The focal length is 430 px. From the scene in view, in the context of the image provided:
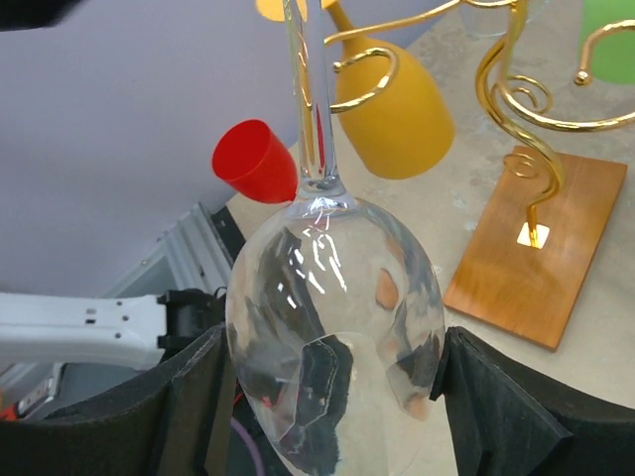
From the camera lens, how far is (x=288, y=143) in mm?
742

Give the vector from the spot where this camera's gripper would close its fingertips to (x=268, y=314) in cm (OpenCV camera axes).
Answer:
(-2.1, -1.7, -3.1)

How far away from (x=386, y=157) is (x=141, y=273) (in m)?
0.552

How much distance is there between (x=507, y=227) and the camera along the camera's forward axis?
458mm

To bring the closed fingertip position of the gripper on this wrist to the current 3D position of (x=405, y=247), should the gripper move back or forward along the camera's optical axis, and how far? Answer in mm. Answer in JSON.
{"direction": "back", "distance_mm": 26}

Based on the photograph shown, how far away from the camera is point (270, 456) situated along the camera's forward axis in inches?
17.72

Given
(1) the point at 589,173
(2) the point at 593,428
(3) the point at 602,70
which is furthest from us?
(1) the point at 589,173

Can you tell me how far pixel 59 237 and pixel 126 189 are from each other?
0.121 m

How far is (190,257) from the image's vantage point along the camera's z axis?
70.9 centimetres

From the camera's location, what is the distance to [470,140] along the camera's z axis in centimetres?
55.4

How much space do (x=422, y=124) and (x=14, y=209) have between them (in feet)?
1.878

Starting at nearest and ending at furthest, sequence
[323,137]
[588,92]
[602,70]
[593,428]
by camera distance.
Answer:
[593,428], [323,137], [602,70], [588,92]

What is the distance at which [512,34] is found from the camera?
0.787 ft

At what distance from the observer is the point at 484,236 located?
0.466m

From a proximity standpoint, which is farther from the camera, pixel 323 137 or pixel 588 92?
pixel 588 92

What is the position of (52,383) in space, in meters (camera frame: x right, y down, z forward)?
(-0.424, 0.233, 0.713)

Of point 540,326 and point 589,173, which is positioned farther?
point 589,173

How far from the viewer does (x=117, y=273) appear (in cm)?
75.7

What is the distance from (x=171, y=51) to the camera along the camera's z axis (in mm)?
571

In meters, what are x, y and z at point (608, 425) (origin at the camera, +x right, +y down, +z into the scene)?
(0.041, 0.027, 0.057)

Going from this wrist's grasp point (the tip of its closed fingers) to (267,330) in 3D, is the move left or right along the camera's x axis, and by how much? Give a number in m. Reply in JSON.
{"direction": "left", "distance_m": 0.022}

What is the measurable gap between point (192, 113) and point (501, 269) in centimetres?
47.5

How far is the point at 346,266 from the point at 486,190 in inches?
17.72

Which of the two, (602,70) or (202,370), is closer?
(202,370)

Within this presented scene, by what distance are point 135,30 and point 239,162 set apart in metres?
0.204

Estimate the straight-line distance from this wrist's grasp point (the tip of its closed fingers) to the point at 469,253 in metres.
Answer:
0.359

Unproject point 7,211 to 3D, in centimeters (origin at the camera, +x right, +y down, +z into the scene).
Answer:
(-41.8, -3.5, 60.9)
